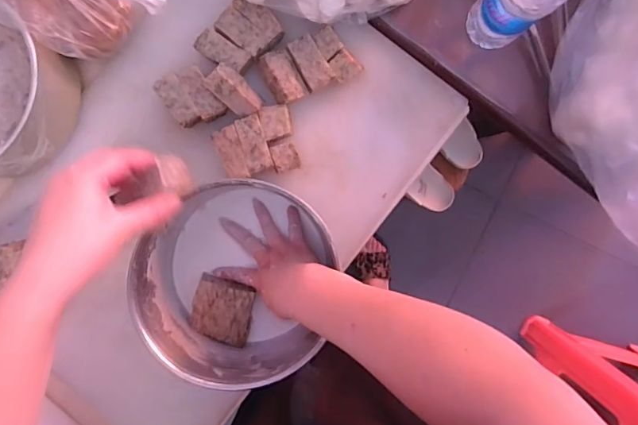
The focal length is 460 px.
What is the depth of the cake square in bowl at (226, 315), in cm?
55.1
